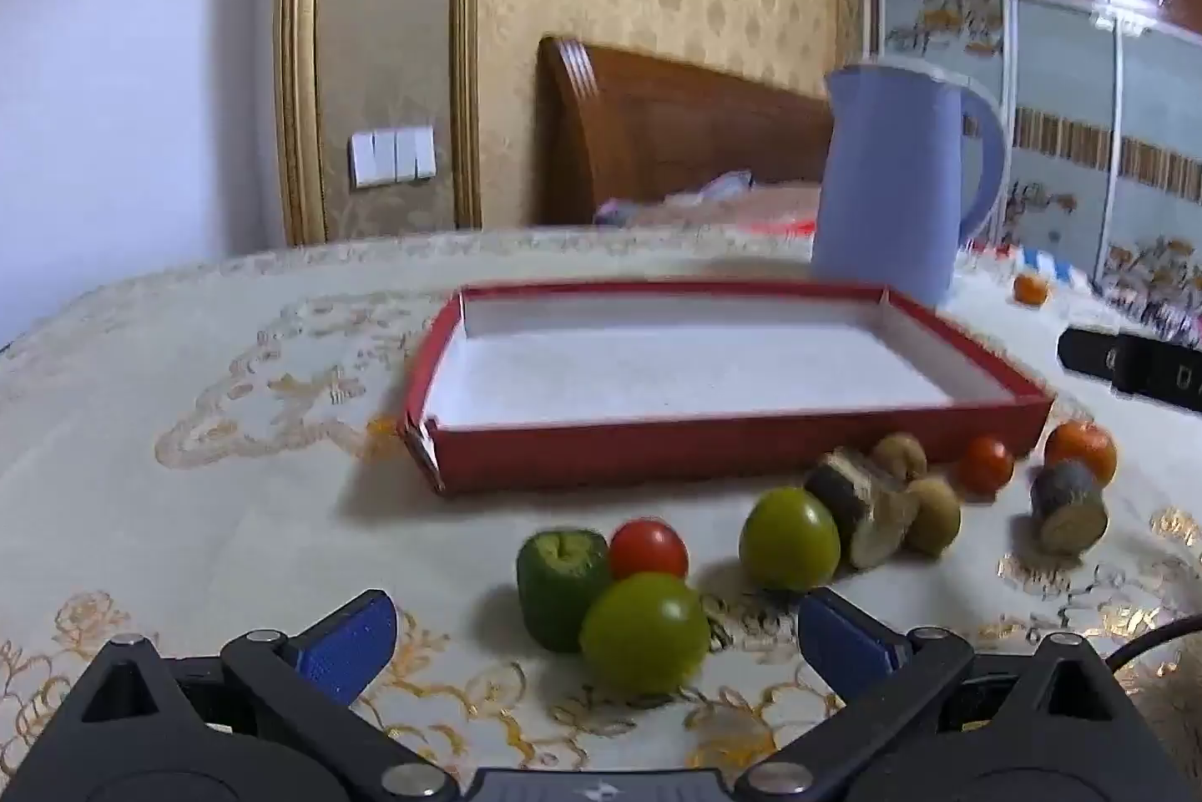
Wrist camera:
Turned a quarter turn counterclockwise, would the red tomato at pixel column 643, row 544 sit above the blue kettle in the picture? no
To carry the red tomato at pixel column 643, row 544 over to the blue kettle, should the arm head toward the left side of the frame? no
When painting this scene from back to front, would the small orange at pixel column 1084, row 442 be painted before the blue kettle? no
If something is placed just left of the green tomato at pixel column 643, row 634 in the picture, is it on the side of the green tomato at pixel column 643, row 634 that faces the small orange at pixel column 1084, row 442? no
